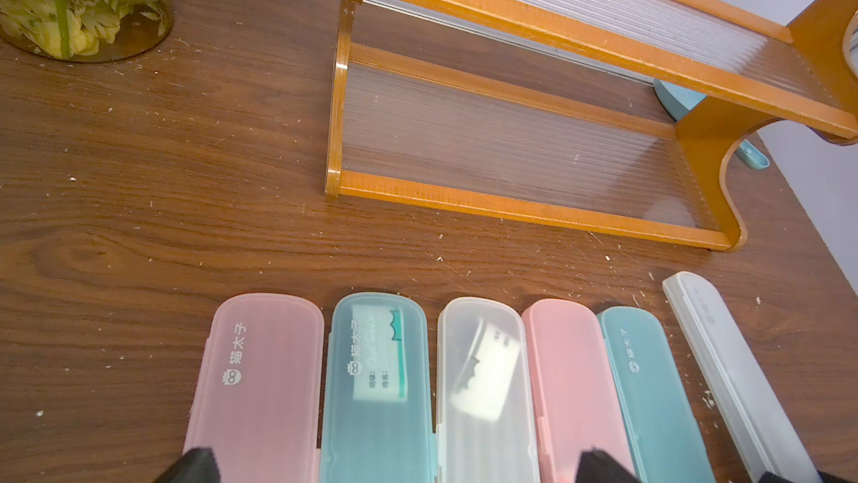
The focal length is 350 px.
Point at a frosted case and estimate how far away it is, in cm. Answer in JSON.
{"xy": [488, 469], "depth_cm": 24.8}
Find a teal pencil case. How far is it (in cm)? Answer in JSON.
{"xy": [377, 438], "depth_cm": 23.4}
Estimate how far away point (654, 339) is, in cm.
34.2
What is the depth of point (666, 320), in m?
0.39
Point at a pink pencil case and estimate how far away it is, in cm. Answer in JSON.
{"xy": [256, 406], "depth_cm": 22.2}
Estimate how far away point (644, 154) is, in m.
0.48
